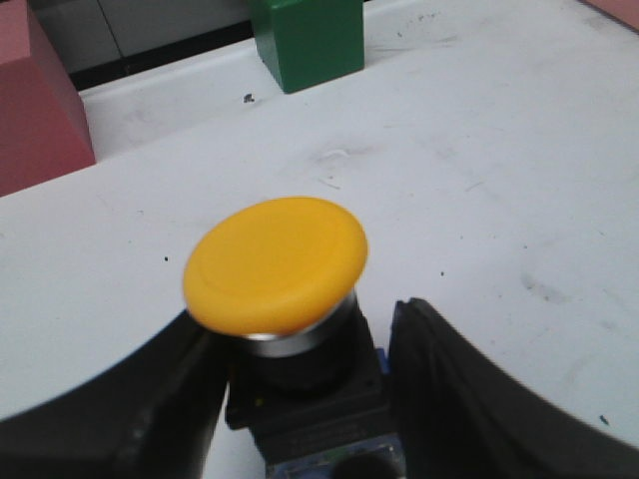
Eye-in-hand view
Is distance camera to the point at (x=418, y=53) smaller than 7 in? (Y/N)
N

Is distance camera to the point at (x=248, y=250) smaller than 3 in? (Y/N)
N

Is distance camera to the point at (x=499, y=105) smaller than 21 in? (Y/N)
Y

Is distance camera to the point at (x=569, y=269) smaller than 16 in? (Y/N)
Y

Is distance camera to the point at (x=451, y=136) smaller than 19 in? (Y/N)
Y

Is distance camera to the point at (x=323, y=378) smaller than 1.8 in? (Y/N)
N

